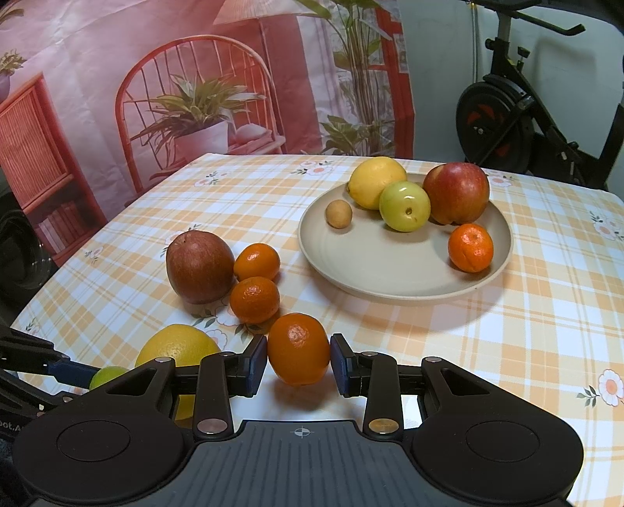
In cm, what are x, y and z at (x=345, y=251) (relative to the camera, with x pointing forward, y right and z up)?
(25.9, 4.1, 1.9)

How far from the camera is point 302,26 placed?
1.861ft

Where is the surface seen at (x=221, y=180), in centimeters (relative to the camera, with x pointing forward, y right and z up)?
(46.9, -13.3, 15.8)

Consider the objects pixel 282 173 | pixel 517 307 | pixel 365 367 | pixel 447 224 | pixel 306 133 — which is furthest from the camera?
pixel 306 133

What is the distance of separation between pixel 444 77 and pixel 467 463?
5.161 ft

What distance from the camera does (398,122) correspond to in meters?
0.856

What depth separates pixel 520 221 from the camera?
0.245 m

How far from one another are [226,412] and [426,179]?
25.9 cm

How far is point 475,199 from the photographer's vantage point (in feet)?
0.711

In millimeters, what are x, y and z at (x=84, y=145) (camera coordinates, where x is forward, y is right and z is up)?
(500, -509, 301)

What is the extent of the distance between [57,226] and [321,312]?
2.422 feet

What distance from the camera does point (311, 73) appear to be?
0.664 metres

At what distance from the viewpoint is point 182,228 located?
0.371m

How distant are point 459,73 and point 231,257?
1544 mm

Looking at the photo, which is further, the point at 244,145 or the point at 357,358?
the point at 244,145

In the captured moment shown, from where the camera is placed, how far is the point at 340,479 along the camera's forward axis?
0.040m

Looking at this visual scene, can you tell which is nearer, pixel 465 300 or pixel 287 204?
pixel 465 300

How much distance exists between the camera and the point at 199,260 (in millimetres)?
220

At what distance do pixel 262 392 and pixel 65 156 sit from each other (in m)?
0.711

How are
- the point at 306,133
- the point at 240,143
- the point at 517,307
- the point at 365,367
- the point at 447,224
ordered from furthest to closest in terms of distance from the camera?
1. the point at 306,133
2. the point at 240,143
3. the point at 447,224
4. the point at 517,307
5. the point at 365,367

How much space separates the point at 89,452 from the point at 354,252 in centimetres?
24.2

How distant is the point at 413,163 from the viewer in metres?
0.394

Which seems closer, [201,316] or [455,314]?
[455,314]
